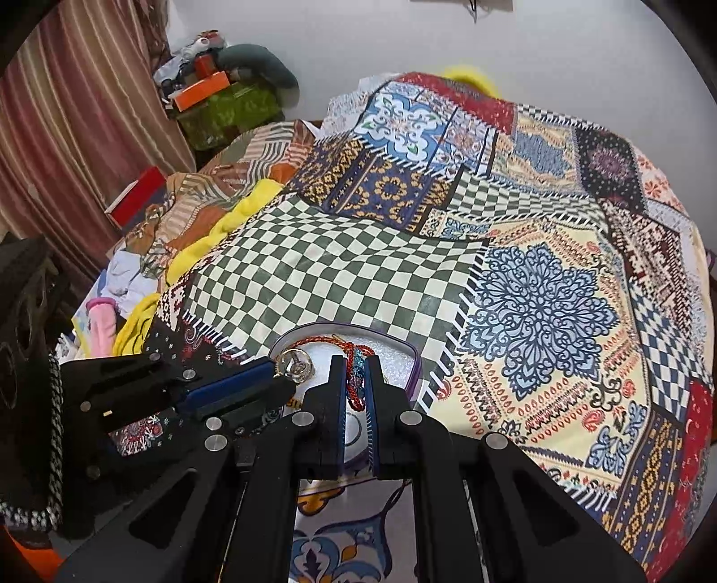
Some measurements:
The distance from the camera to point (236, 268) comes out to 26 centimetres.
The distance from point (341, 456) to point (307, 229) is 24 centimetres.
In the real scene, point (236, 268) and point (174, 136) are separated by 159 centimetres, point to point.
Measured in 3D, the distance from point (127, 252) to point (202, 292) is 59 centimetres.
The scene depth at point (341, 456) is 7 centimetres.
The scene depth at point (127, 252) is 59 centimetres.
The camera sees point (174, 136) at a depth of 118 centimetres.
Point (202, 292) lies at roughly 26 centimetres from the camera.
